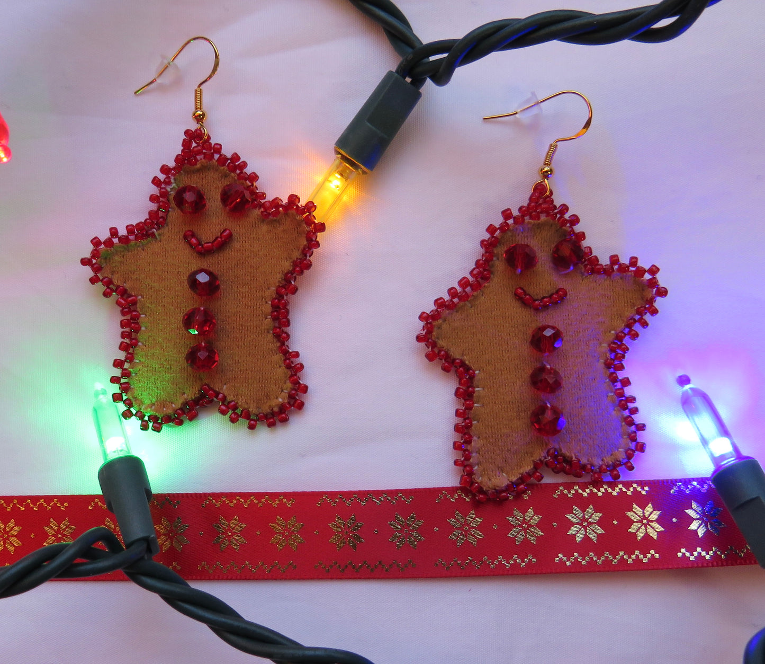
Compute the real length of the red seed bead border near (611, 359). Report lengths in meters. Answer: 0.068 metres
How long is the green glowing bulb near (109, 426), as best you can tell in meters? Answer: 0.016 metres
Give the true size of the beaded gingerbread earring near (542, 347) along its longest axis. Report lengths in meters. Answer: 0.088 metres
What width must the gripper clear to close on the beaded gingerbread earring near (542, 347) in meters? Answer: 0.046 metres
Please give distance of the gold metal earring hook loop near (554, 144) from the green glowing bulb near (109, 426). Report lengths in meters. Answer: 0.117 metres
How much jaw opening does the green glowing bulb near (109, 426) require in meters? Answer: 0.006 metres
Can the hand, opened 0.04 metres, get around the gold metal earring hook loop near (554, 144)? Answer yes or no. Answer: Yes
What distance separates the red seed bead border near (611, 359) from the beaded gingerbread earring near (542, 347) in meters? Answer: 0.016 metres
